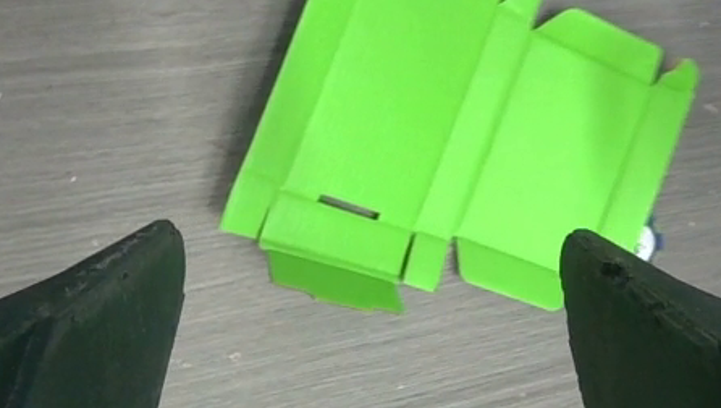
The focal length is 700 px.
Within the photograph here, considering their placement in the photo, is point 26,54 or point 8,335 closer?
point 8,335

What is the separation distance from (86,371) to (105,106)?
22.8cm

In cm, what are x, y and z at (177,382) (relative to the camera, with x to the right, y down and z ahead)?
(-8.7, 8.5, 34.2)

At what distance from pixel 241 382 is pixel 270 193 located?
0.326 feet

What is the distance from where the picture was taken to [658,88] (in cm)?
38.0

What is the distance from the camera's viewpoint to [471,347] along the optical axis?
1.272ft

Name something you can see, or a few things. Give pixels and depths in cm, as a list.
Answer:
- paper box (456, 120): 35.5 cm

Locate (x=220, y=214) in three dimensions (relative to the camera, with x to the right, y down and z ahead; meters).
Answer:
(-0.065, 0.004, 0.332)

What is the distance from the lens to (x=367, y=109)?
0.33 meters

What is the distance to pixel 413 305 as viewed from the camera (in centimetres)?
37.2

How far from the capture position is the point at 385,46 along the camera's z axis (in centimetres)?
32.7

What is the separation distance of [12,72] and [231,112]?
0.305ft

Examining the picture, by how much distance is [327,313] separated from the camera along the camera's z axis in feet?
1.18

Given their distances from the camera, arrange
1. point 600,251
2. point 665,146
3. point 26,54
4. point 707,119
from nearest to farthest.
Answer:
1. point 600,251
2. point 26,54
3. point 665,146
4. point 707,119

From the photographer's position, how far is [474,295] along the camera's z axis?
382 mm

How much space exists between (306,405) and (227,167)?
129 mm

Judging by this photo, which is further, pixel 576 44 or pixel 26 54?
pixel 576 44

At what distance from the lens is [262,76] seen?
0.33 m
